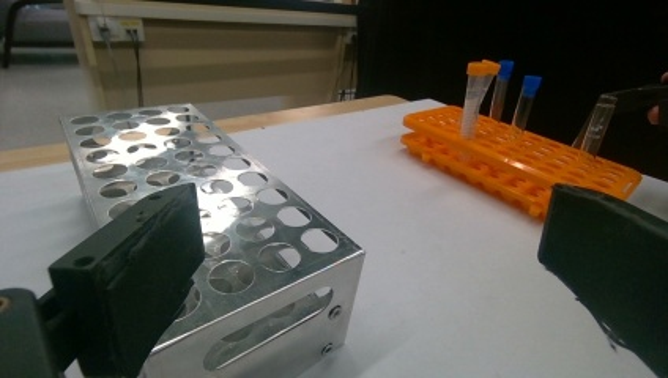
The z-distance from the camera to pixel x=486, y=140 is 15.8in.
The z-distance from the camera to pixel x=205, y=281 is 5.5in.
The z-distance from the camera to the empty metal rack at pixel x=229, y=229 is 6.8in.
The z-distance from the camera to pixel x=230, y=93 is 65.8in.
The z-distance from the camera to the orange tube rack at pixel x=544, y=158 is 14.7in.
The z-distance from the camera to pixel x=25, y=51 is 130.0in.
